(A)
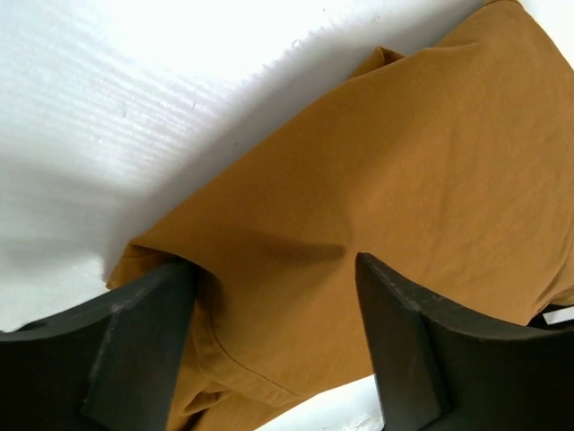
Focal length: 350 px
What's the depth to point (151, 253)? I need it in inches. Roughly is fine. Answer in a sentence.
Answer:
The camera is 5 inches from point (151, 253).
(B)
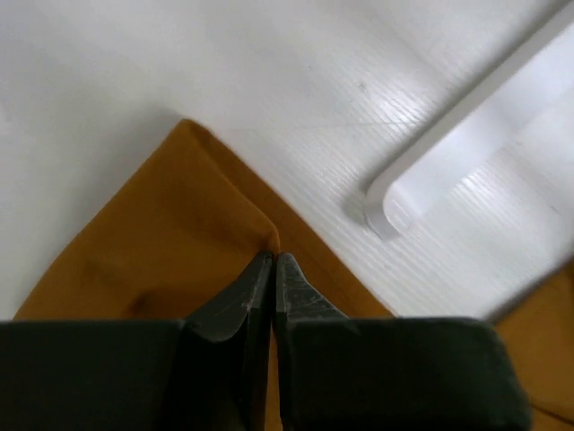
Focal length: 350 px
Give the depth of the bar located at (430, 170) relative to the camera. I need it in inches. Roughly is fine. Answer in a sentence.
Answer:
Its depth is about 8 inches.
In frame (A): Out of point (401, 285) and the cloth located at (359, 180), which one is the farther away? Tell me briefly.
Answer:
The cloth located at (359, 180).
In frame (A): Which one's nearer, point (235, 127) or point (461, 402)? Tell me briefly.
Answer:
Point (461, 402).
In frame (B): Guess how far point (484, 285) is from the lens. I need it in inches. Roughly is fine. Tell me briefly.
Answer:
9 inches or so.
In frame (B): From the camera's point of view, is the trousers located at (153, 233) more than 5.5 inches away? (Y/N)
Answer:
Y.
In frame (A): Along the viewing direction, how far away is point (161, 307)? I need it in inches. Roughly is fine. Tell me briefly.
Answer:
About 4 inches from the camera.
